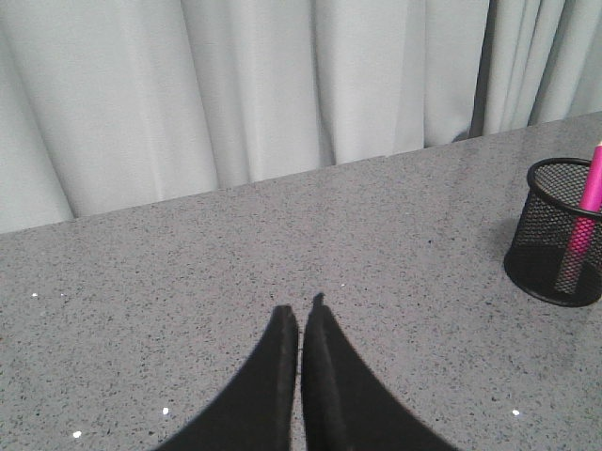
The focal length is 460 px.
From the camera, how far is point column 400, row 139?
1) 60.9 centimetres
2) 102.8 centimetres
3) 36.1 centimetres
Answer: 1) 60.9 centimetres
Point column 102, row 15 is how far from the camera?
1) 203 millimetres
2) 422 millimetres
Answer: 2) 422 millimetres
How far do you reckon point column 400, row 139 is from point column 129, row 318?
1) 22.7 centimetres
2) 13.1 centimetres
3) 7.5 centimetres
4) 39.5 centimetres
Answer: 4) 39.5 centimetres
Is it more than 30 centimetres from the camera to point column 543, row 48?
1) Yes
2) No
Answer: 1) Yes
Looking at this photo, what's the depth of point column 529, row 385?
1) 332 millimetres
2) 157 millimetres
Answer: 1) 332 millimetres
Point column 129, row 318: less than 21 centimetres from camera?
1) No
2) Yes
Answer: 1) No
